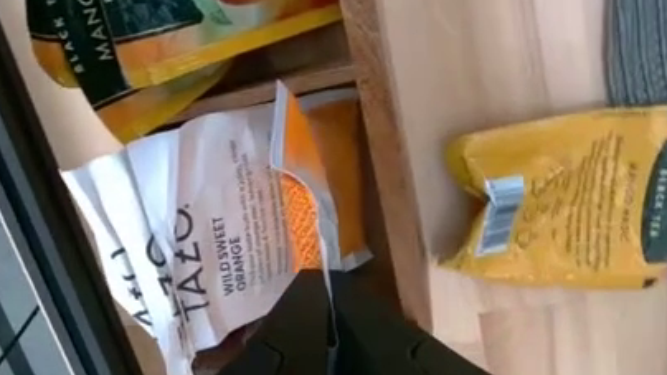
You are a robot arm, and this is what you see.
### Could you estimate how far the point at x=205, y=111 is from the camera in inches?
5.6

### What is the depth value of the white-and-orange tea sachet at pixel x=215, y=260 in inches?
5.6

### how far away is the point at x=506, y=255 from the camera in this shot
Measure in inches.
7.4

### Kindly provide the distance between the white-and-orange tea sachet at pixel x=215, y=260 and the point at x=205, y=111. Measure in inches.
1.6

### How far is the point at x=425, y=2 from where the picture was taken in inches?
6.9

### Which is the more faraway one, the point at x=456, y=0 or the point at x=5, y=255?
point at x=5, y=255

### Does the point at x=438, y=275 appear deeper in the image than the point at x=464, y=365? Write 1 for yes and 0 for no.
1

### Distance between the point at x=438, y=275 and the point at x=506, y=255 please
Measure in inches.
1.1

